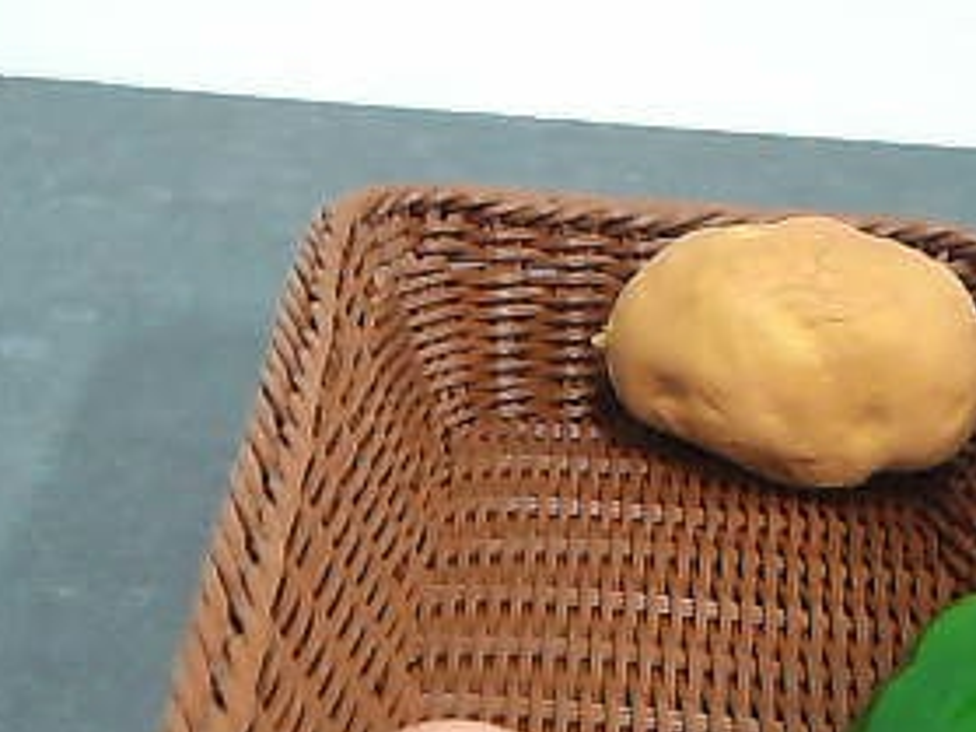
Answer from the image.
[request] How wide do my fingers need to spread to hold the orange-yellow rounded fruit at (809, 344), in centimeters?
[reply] 6.2 cm
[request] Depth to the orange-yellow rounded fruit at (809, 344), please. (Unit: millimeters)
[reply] 371 mm
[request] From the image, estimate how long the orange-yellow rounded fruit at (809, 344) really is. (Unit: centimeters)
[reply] 8.9 cm
